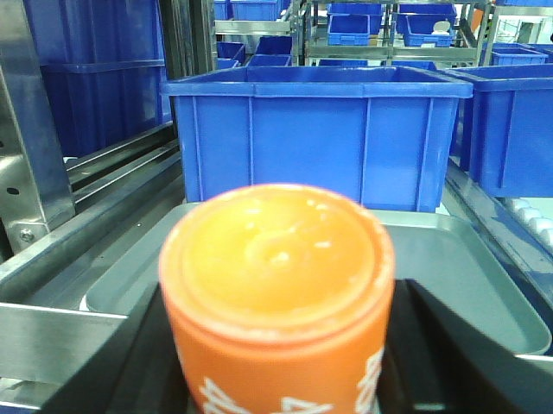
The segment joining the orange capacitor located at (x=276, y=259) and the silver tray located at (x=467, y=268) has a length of 39.6 centimetres.
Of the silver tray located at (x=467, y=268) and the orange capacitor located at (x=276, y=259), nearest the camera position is the orange capacitor.
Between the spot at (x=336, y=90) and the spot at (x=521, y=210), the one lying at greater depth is the spot at (x=521, y=210).
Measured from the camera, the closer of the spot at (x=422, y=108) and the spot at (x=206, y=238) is the spot at (x=206, y=238).
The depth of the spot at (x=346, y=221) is 9.0 centimetres.
